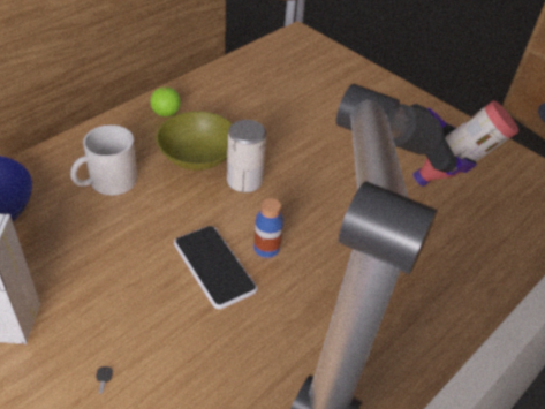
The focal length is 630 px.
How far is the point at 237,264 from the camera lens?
1.016m

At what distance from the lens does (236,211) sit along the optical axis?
110.9 centimetres

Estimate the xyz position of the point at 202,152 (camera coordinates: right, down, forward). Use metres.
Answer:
(-0.136, -0.100, 1.205)

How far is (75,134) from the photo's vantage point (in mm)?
1223

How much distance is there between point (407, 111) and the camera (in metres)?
0.887

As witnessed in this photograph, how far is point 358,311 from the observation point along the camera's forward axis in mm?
577

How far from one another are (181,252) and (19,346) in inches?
11.09

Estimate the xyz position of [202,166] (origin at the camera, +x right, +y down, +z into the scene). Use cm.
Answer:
(-12.7, -6.8, 112.4)

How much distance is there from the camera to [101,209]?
1.090 meters

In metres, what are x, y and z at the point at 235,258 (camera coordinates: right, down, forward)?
(-0.061, 0.089, 1.024)

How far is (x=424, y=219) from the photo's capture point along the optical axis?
51.3 centimetres

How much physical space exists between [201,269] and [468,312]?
1.405ft

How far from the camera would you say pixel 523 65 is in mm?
2310

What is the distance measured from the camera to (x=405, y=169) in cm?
121.6
